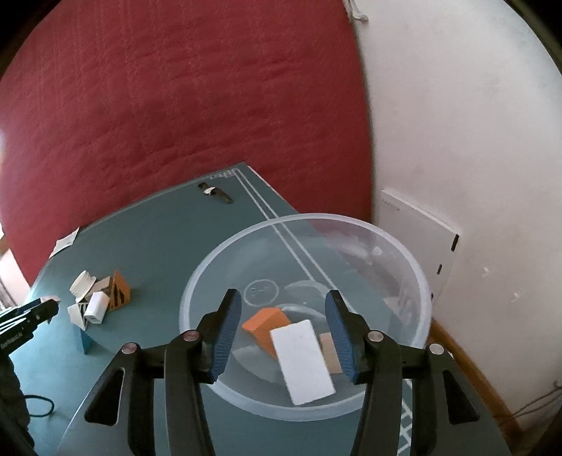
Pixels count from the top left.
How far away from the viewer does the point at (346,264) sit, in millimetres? Close to 238mm.
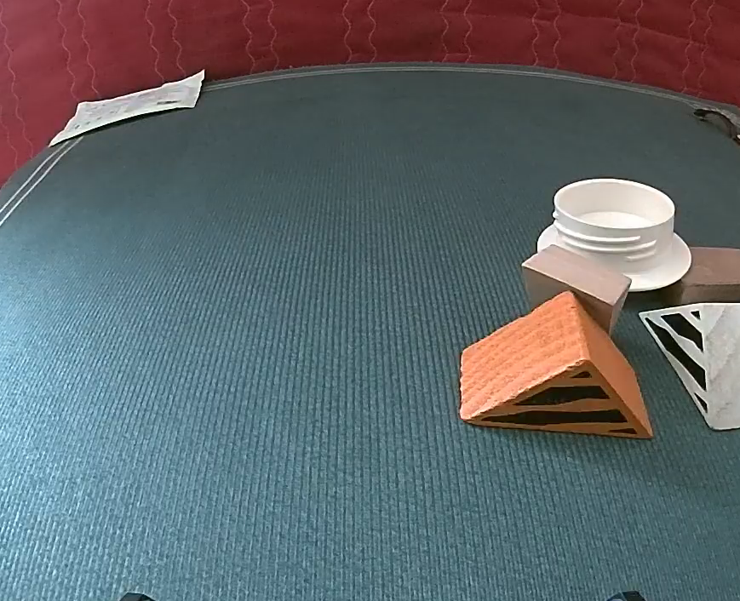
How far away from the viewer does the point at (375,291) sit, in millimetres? Close to 194mm.
